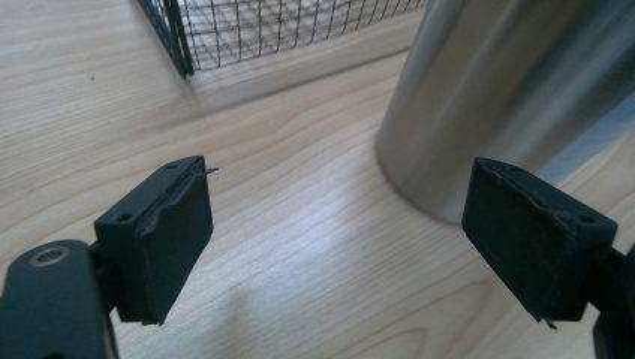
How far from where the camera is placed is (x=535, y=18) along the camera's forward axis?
8.7 centimetres

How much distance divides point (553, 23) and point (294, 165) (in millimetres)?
120

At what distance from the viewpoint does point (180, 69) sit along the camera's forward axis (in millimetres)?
190

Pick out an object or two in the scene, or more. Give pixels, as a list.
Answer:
- wire basket (286, 23)

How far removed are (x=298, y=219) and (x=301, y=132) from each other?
2.17 inches

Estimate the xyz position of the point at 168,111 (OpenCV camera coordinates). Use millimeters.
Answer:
(-86, -39, 186)

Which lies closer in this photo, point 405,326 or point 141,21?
point 405,326

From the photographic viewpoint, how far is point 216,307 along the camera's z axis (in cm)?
13.1

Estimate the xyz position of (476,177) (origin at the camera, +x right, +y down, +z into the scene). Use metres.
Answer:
(0.046, -0.001, 0.094)

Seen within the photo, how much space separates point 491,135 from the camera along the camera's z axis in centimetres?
11.5

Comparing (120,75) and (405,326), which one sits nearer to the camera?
(405,326)

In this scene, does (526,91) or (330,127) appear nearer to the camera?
(526,91)

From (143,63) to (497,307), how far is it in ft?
0.783

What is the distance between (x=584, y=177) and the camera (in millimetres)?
186

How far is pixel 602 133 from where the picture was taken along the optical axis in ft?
0.346

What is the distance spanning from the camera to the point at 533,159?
117mm

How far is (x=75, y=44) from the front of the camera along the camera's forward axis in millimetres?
210

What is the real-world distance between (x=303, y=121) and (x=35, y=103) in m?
0.150
